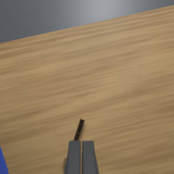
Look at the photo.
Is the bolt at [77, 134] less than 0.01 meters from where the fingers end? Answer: No
